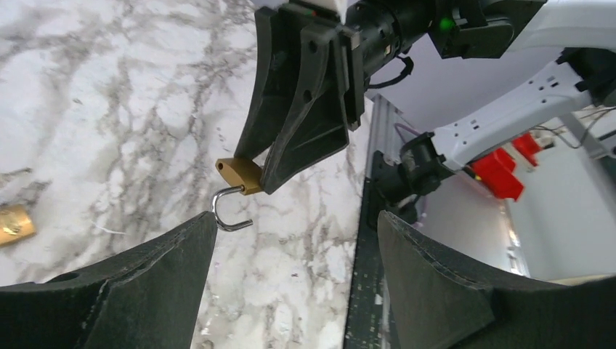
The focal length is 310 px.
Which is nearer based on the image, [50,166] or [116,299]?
[116,299]

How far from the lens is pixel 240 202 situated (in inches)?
16.44

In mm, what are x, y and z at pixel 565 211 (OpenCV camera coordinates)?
(1845, 245, 2258)

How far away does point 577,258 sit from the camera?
204.8 centimetres

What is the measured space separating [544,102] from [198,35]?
0.53 m

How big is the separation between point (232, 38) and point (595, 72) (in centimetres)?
54.3

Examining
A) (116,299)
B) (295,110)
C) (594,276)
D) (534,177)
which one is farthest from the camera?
(534,177)

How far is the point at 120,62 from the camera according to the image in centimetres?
41.0

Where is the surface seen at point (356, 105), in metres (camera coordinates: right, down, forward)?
(0.035, -0.056, 0.246)

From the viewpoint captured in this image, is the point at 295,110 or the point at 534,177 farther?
the point at 534,177

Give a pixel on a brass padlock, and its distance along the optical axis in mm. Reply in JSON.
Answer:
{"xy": [235, 171], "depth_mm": 237}

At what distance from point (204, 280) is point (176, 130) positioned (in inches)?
12.94

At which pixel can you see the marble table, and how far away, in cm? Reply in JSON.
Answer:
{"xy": [110, 95], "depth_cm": 37.8}

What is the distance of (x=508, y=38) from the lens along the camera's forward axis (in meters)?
0.26

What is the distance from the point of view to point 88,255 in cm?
29.0

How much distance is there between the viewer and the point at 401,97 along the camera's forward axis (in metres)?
0.81

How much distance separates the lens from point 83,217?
0.30 m

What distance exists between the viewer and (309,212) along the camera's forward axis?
483mm

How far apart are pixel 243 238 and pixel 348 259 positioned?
17.5cm
